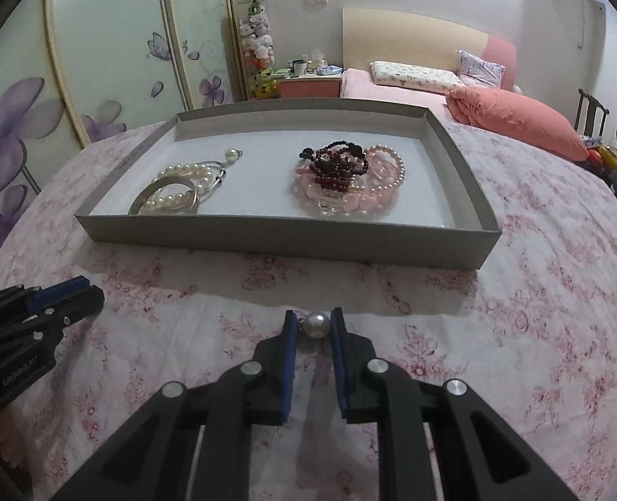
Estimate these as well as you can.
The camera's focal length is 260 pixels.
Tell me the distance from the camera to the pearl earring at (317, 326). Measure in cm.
The pearl earring at (317, 326) lies at roughly 11.7 centimetres from the camera.
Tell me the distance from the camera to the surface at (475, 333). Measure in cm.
The surface at (475, 333) is at a depth of 11.5 centimetres.
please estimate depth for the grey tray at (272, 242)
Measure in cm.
From the lens, the grey tray at (272, 242) is about 14.6 centimetres away.
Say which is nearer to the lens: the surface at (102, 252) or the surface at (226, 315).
Comparing the surface at (102, 252) and the surface at (226, 315), the smaller distance from the camera belongs to the surface at (226, 315).
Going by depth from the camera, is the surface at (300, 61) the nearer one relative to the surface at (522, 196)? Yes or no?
No
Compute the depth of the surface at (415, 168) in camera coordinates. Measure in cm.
The surface at (415, 168) is at a depth of 21.3 centimetres.
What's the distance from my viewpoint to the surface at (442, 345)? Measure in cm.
Measured from the camera, the surface at (442, 345) is 11.3 centimetres away.
